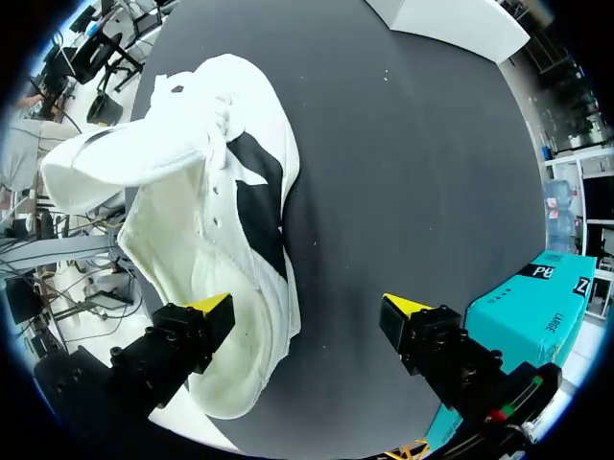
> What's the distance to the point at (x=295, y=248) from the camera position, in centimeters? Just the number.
18.4
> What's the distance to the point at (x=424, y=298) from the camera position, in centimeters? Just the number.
18.6
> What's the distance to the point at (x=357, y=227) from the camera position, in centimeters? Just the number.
18.4
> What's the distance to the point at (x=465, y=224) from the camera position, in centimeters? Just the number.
18.5
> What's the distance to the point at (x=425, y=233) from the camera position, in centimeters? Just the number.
18.5
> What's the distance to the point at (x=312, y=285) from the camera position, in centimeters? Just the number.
18.5
